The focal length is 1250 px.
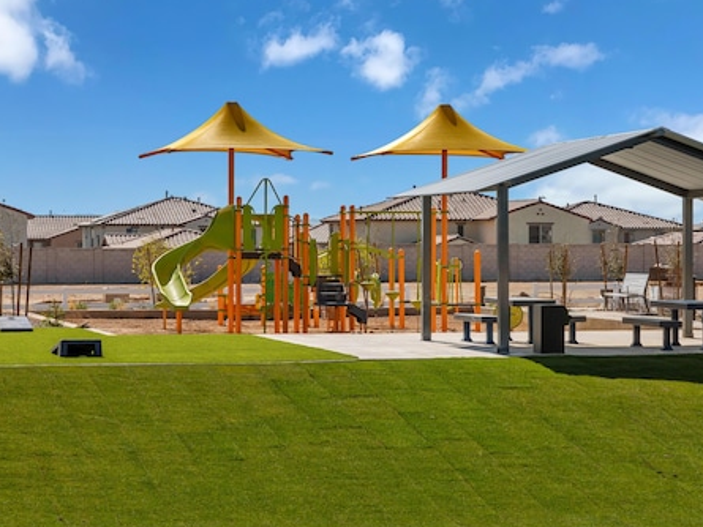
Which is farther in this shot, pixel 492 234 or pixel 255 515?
pixel 492 234

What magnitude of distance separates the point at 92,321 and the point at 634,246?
1542 inches

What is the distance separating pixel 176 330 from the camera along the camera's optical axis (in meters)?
21.7

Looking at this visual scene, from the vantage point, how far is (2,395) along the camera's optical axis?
12.0 m

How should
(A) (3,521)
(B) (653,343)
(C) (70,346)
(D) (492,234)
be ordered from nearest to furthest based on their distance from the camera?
(A) (3,521)
(C) (70,346)
(B) (653,343)
(D) (492,234)

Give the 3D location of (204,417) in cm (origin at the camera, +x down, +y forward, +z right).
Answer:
(143, 1163, -137)

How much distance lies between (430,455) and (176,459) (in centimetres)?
221

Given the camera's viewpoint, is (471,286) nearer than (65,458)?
No

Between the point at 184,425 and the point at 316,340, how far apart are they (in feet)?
18.3

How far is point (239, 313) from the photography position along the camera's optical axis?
20.1 meters

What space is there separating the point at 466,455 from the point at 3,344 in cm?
721

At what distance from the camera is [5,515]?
949 cm

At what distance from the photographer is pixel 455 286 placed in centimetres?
2060

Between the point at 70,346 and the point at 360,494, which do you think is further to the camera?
the point at 70,346

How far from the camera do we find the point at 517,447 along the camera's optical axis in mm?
11289

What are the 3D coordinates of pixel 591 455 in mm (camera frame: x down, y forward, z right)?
(1730, 11224, 2165)

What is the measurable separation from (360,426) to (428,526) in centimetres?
209

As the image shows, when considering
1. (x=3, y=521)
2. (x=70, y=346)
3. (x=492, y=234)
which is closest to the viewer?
(x=3, y=521)

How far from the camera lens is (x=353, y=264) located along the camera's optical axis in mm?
22316

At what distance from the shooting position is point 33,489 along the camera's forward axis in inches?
393

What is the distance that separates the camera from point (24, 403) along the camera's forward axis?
38.7ft

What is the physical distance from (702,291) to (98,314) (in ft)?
101

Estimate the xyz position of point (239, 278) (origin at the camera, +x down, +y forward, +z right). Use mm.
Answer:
(248, 20663, -1854)
